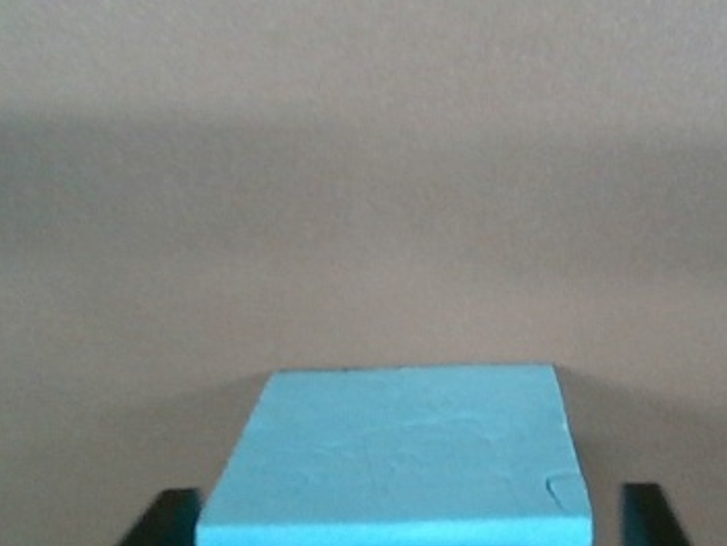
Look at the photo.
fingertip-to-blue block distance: 4.3 centimeters
